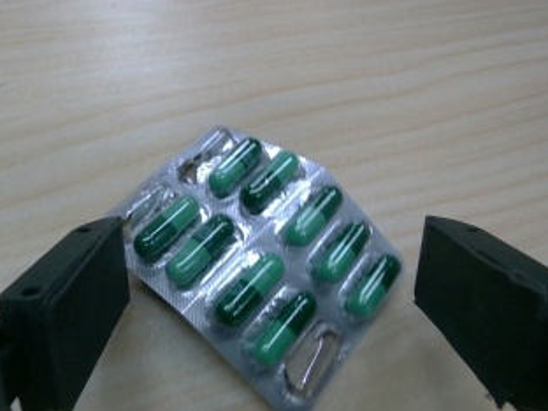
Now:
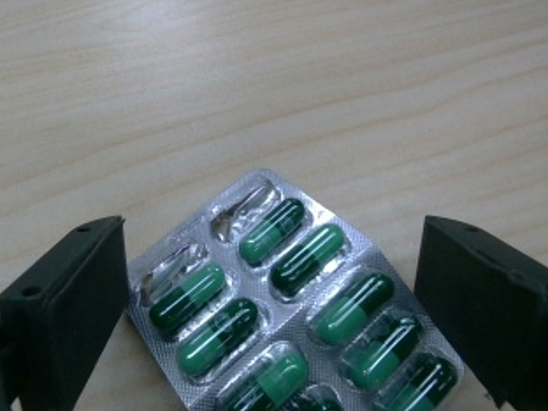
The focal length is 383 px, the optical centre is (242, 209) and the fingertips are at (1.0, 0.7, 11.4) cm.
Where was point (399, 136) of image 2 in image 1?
[381, 112]
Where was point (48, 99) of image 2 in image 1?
[61, 63]
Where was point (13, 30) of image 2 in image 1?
[26, 2]
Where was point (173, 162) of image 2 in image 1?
[181, 123]
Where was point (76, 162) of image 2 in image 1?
[89, 119]
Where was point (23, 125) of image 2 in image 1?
[38, 84]
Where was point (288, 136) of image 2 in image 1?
[285, 106]
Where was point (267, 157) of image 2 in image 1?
[265, 122]
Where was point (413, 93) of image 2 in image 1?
[393, 79]
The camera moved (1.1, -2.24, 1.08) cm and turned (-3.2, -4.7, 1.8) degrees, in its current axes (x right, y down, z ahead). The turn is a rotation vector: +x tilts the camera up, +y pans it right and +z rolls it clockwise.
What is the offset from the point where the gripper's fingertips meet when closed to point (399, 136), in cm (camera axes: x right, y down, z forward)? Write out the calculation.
In image 1: (381, 112)
Lens distortion: small
With the camera's turn undone = (381, 112) rotated by (3.2, 4.7, -1.8) degrees = (417, 80)
Disparity in y = 80 − 136 = -56 px
Pixels from centre = 80 − 209 = -129 px
Depth = (focal length × move down − pixels from centre × move ahead) ÷ disparity = (383 × (-2.24) − (-129) × 1.08) ÷ (-56) = (-857.92 − (-139.32)) ÷ (-56) = -718.6 ÷ (-56) = 12.8 cm
Right of the camera = (x − centre x) × depth ÷ focal length = (399 − 242) × 12.8 ÷ 383 = 5.2 cm
Down from the camera = (y − centre y) × depth ÷ focal length = (136 − 209) × 12.8 ÷ 383 = -2.4 cm
From the fingertips = (right, down, depth) − fingertips = (5.2, -2.4, 12.8) − (1.0, 0.7, 11.4) = (4.2, -3.1, 1.4) cm
Between the fingers? no
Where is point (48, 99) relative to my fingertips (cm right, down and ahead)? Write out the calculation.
In image 1: (61, 63)
Lens distortion: small
With the camera's turn undone = (61, 63) rotated by (3.2, 4.7, -1.8) degrees = (90, 49)
Disparity in y = 49 − 99 = -50 px
Pixels from centre = 49 − 209 = -160 px
Depth = (focal length × move down − pixels from centre × move ahead) ÷ disparity = (383 × (-2.24) − (-160) × 1.08) ÷ (-50) = (-857.92 − (-172.8)) ÷ (-50) = -685.12 ÷ (-50) = 13.7 cm
Right of the camera = (x − centre x) × depth ÷ focal length = (48 − 242) × 13.7 ÷ 383 = -6.9 cm
Down from the camera = (y − centre y) × depth ÷ focal length = (99 − 209) × 13.7 ÷ 383 = -3.9 cm
From the fingertips = (right, down, depth) − fingertips = (-6.9, -3.9, 13.7) − (1.0, 0.7, 11.4) = (-7.9, -4.6, 2.3) cm
Between the fingers? no
